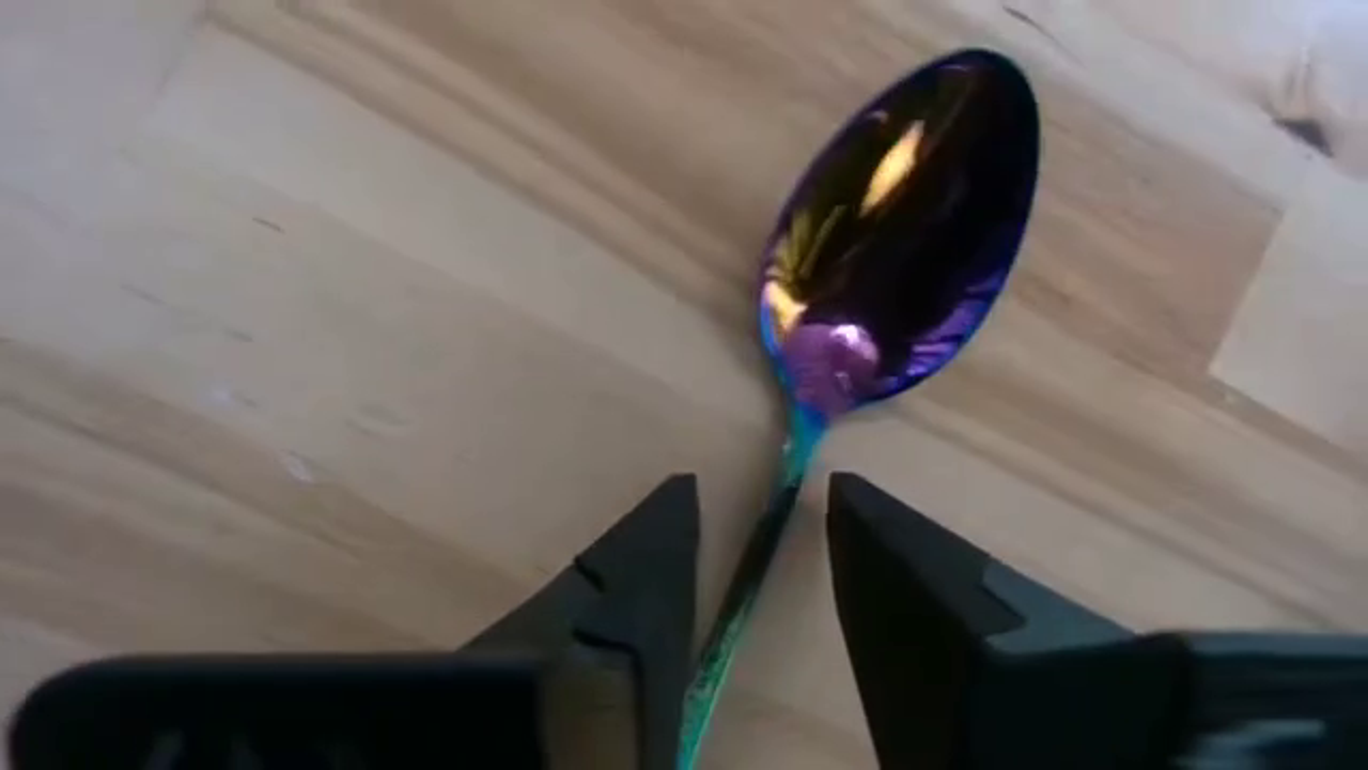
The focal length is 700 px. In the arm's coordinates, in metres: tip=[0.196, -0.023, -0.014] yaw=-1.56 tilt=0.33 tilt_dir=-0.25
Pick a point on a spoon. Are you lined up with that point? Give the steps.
Spoon: pixel (890, 253)
Where the gripper would land: (761, 503)
Gap right in the picture ≈ 0.017 m
Gap up in the picture ≈ 0.038 m
Picture right, in the arm's axes = (cos(yaw), sin(yaw)) = (cos(-1.56), sin(-1.56)) = (0.011, -1.000)
Picture up, in the arm's axes = (-sin(yaw), cos(yaw)) = (1.000, 0.011)
Move = gap right × picture right + gap up × picture up = 0.017 × (0.011, -1.000) + 0.038 × (1.000, 0.011) = (0.038, -0.017) m
Target = tip + move = (0.196, -0.023) + (0.038, -0.017) = (0.234, -0.040) m
Length of the move = √(0.038² + (-0.017)²) = 0.042 m
Lined up (within 0.02 m)? 0.042 ≥ 0.02, so no
